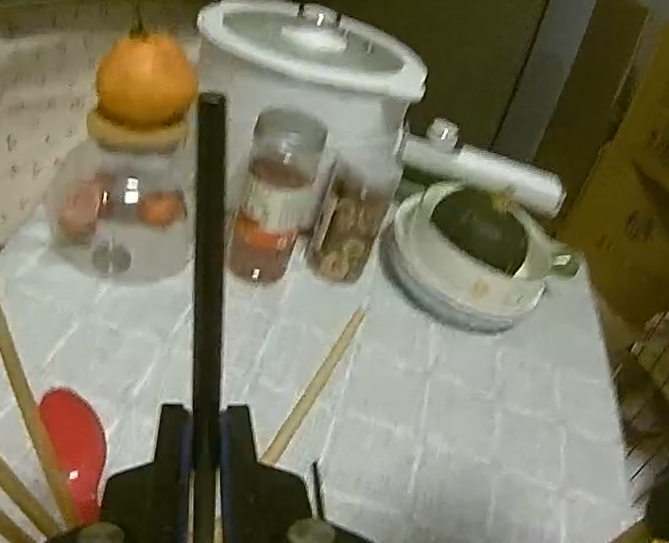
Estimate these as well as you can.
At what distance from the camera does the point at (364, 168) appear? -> 0.498 m.
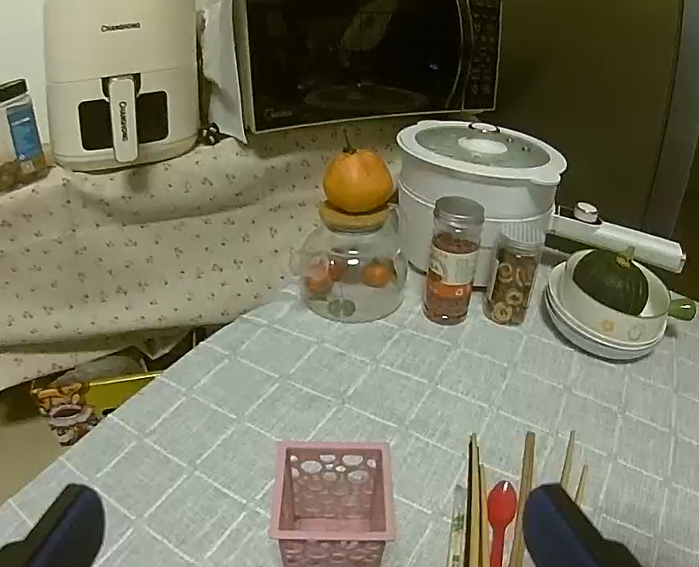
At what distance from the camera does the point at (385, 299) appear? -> 0.606 m.
